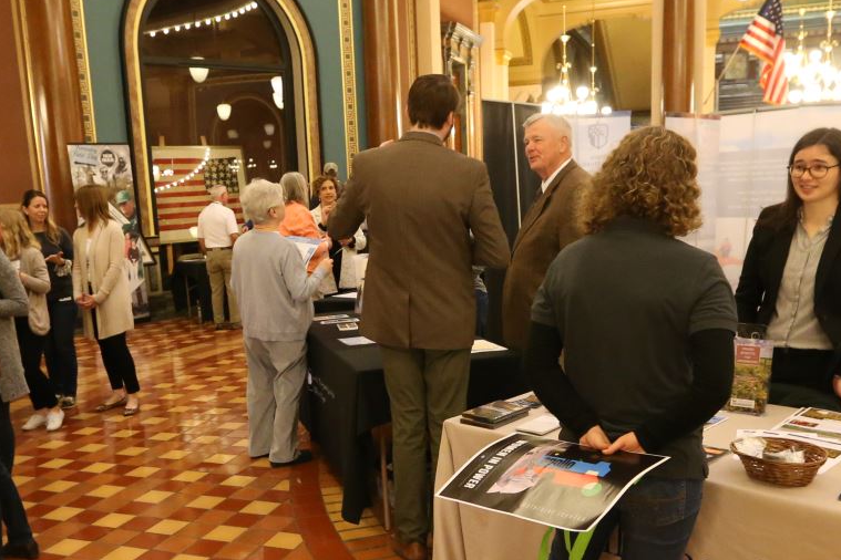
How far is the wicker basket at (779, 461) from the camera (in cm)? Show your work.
Edges: (732, 448), (825, 462)
Real span ≈ 20.9 cm
Apparent span = √((825 − 732)² + (462 − 448)²) = 94 px
Focal length ≈ 820 px
Depth = focal length × real span ÷ apparent span = 820 × 20.9 ÷ 94 = 182.3 cm
